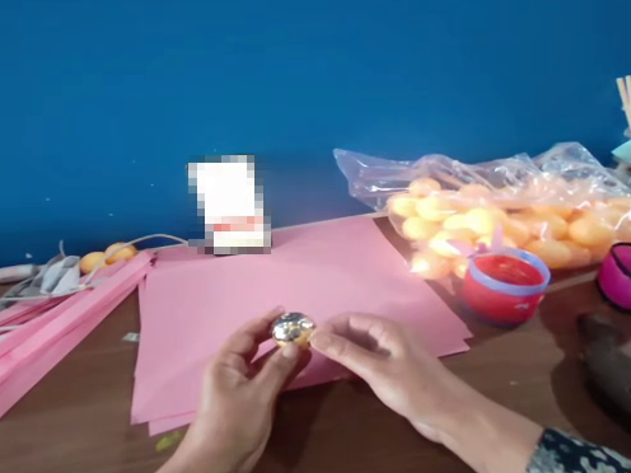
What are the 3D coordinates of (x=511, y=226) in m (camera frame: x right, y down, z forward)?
(0.208, -0.019, 0.459)

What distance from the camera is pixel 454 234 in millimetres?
463

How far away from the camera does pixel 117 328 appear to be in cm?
44.7

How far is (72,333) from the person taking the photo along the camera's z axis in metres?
0.422

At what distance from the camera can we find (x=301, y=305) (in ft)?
1.469

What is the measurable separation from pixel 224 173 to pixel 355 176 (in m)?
0.171

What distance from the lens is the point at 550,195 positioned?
458 mm

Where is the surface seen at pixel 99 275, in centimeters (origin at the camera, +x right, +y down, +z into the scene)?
(-25.5, 6.0, 47.2)

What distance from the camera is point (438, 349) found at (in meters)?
0.409

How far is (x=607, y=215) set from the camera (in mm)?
464

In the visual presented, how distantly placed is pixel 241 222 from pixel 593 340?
377 mm

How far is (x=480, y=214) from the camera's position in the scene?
450 millimetres

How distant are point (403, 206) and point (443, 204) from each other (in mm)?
46

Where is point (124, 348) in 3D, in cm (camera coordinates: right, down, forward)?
(-19.4, 14.6, 42.5)

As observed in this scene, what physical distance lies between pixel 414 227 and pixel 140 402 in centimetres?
36.1

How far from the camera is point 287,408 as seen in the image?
37.8cm
